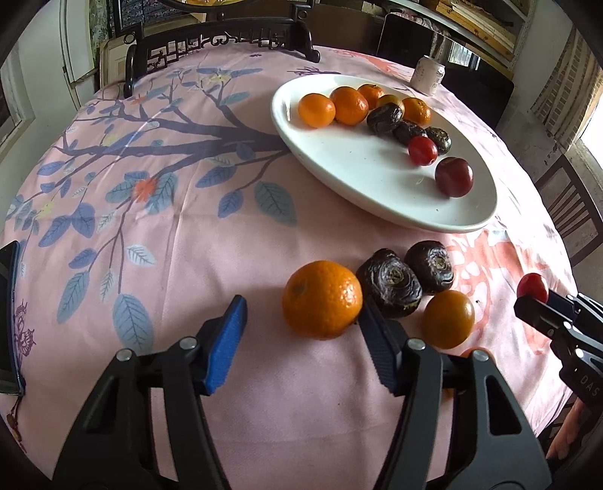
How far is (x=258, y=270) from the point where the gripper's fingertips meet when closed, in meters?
0.030

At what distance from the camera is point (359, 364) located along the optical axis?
11.5cm

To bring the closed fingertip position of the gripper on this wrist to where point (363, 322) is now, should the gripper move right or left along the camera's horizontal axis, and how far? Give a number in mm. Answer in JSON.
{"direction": "right", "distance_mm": 32}

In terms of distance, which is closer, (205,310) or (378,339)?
(378,339)

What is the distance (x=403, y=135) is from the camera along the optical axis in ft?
0.710

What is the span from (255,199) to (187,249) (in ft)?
0.198

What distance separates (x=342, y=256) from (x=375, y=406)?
98 millimetres

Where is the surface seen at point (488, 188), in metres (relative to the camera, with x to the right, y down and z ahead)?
(0.200, -0.054, 0.183)

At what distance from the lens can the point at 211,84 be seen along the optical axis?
26.1cm

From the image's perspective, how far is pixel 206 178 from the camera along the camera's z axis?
168mm

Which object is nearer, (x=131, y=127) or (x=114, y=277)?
(x=114, y=277)

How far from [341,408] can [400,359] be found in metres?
0.061

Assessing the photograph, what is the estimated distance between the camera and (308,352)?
0.116m

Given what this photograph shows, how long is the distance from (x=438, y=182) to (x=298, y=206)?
136 mm

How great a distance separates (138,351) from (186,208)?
0.338 feet

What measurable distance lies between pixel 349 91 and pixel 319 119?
50mm

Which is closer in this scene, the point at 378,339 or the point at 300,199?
the point at 378,339

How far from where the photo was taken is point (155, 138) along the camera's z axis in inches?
7.54

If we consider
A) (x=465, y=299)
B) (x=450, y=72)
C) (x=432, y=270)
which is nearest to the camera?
(x=465, y=299)

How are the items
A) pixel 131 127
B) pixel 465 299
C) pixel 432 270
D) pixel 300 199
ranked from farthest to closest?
1. pixel 131 127
2. pixel 300 199
3. pixel 432 270
4. pixel 465 299

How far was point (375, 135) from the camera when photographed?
0.224 meters

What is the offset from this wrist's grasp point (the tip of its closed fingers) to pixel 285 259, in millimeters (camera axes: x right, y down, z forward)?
(-10, -22, 13)

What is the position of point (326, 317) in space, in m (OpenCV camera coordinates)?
(0.011, 0.035, 0.098)

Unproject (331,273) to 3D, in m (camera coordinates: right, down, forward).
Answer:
(0.014, 0.016, 0.105)

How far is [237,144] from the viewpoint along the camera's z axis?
7.61 inches

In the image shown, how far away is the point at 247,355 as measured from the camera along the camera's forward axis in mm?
110

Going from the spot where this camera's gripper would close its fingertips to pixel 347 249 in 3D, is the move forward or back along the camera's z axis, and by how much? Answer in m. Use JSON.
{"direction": "forward", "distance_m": 0.023}
